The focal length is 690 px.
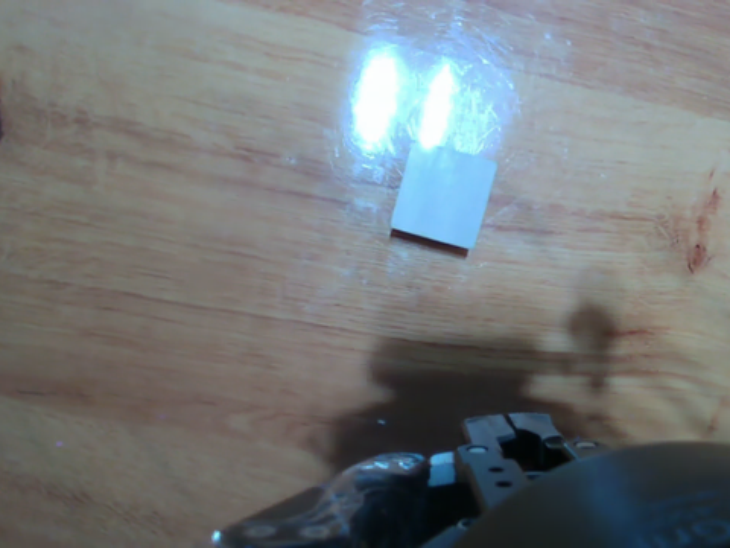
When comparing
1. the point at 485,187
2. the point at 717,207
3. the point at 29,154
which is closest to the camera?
the point at 485,187

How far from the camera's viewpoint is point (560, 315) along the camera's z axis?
0.423 meters

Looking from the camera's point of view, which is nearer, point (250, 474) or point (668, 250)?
point (668, 250)

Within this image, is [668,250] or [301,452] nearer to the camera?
[668,250]

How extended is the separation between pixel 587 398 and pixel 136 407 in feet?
0.939

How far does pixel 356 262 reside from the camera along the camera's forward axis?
1.407 feet

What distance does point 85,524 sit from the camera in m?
0.456

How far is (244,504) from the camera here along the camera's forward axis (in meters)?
0.447

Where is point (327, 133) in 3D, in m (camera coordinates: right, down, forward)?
(-0.023, -0.086, 0.424)

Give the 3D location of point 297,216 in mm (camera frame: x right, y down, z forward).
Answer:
(-42, -35, 429)

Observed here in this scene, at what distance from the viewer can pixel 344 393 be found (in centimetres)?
43.6

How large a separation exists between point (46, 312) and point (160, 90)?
0.517ft

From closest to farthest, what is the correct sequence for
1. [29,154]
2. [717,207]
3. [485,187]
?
[485,187], [717,207], [29,154]

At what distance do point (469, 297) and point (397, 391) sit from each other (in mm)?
75

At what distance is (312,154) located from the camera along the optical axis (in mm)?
425

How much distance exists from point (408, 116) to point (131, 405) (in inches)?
9.96

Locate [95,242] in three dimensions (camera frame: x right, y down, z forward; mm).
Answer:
(-169, -19, 439)

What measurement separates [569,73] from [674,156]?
0.080 meters

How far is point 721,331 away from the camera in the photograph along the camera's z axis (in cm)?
41.7

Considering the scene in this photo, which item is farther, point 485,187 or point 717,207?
point 717,207

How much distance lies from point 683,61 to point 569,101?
2.75 inches

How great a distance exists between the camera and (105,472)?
45.2cm

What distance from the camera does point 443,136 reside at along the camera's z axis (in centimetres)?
41.9
